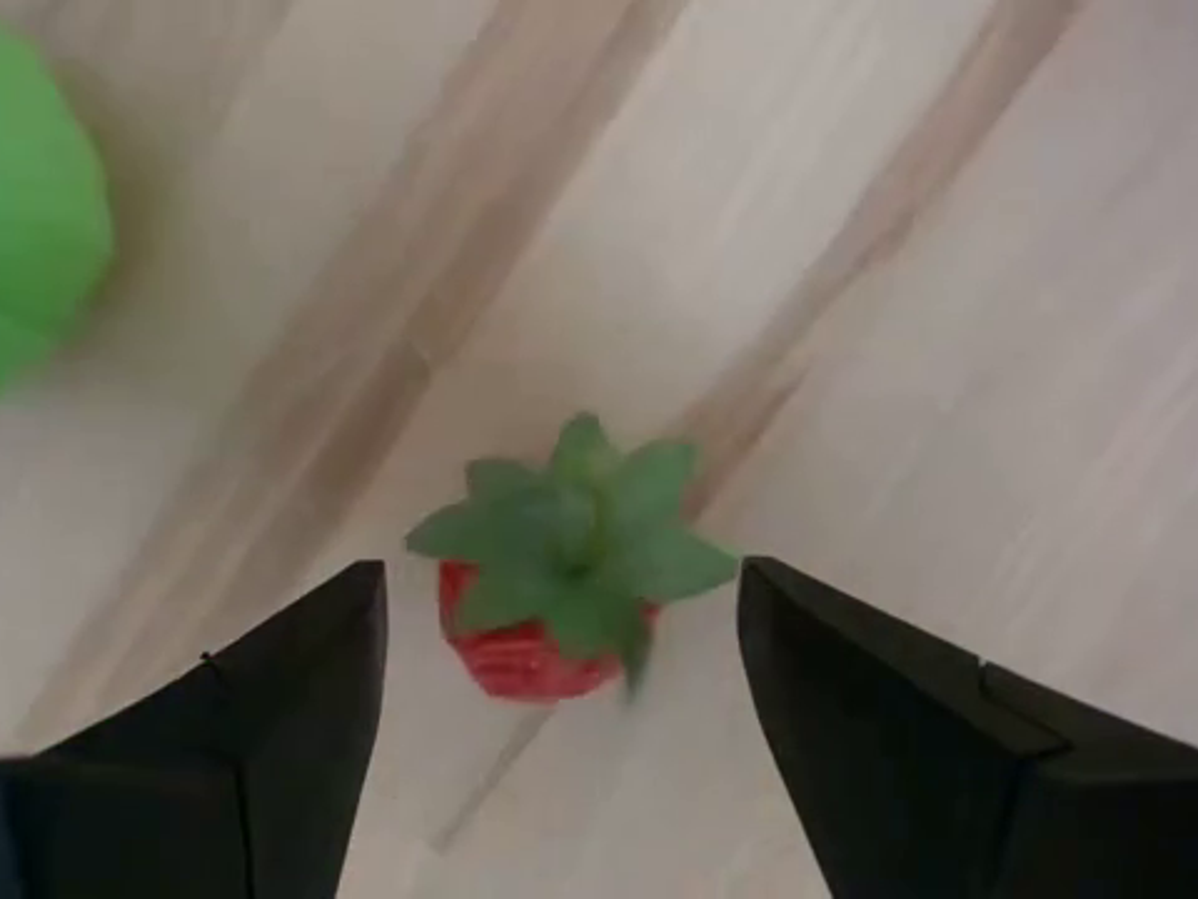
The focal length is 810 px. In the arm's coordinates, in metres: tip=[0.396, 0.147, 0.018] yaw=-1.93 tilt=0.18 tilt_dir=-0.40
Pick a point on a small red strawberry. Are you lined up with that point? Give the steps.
Small red strawberry: pixel (540, 600)
Where the gripper would land: (549, 558)
Error right in the picture: about -0.001 m
Error up in the picture: about -0.006 m
Picture right, in the arm's axes = (cos(yaw), sin(yaw)) = (cos(-1.93), sin(-1.93)) = (-0.352, -0.936)
Picture up, in the arm's axes = (-sin(yaw), cos(yaw)) = (0.936, -0.352)
Move = error right * picture right + error up * picture up = -0.001 * (-0.352, -0.936) + (-0.006) * (0.936, -0.352) = (-0.005, 0.003) m
Goal = tip + move = (0.396, 0.147) + (-0.005, 0.003) = (0.391, 0.150) m
Length of the move = sqrt((-0.005)^2 + 0.003^2) = 0.006 m
Lined up (within 0.02 m)? 0.006 < 0.02, so yes
